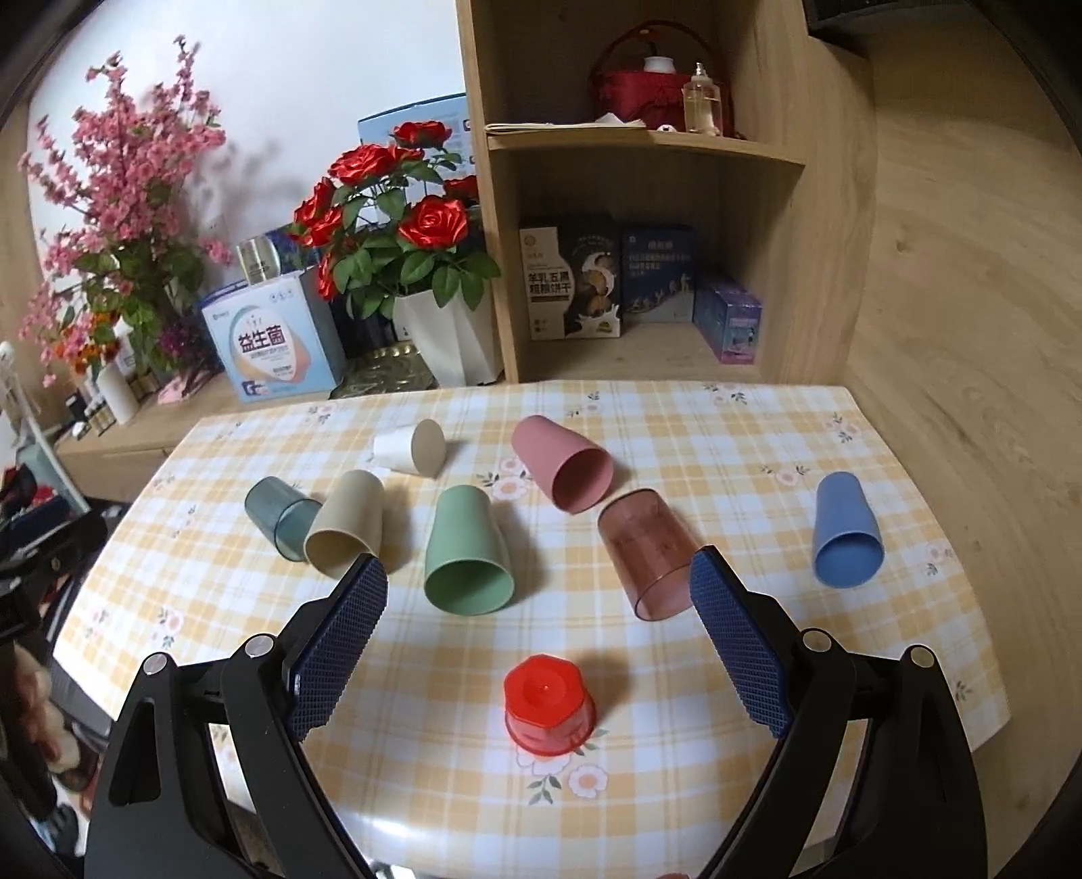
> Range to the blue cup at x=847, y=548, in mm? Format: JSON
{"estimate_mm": 319}
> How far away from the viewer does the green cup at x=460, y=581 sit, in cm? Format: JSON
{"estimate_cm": 35.0}
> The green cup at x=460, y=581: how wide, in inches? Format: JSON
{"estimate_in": 2.4}
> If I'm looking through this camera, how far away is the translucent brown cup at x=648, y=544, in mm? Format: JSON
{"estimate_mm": 297}
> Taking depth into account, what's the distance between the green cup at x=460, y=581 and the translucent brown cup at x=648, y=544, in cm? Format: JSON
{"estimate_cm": 16.4}
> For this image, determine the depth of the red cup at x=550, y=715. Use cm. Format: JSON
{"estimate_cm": 20.3}
